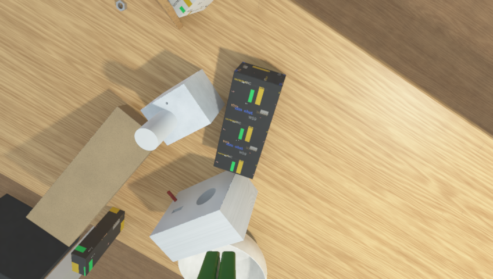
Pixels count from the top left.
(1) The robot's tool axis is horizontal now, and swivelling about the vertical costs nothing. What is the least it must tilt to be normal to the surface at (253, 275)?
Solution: 33°
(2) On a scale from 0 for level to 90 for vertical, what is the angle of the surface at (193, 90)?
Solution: 90°
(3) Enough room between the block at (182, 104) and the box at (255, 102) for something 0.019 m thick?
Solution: nope
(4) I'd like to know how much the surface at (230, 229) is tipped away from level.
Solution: 1°
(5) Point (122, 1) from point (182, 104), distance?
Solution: 0.174 m
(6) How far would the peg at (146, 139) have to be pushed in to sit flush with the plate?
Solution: 0.058 m
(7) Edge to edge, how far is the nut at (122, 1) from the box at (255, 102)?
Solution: 0.184 m
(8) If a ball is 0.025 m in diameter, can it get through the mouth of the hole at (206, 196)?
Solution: yep
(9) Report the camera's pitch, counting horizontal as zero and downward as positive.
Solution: 58°
